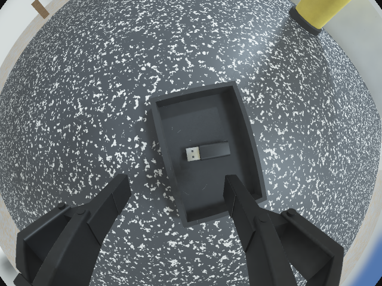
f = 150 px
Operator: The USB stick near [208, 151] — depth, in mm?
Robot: About 130 mm.
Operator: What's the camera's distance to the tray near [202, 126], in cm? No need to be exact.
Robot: About 14 cm.
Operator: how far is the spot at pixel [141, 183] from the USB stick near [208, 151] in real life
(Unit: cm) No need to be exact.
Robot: About 7 cm.
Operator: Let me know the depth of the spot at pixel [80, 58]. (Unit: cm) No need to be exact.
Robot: About 15 cm.
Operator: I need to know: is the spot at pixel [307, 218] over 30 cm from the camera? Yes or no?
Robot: No.
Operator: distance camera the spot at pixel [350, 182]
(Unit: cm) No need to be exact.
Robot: About 15 cm.
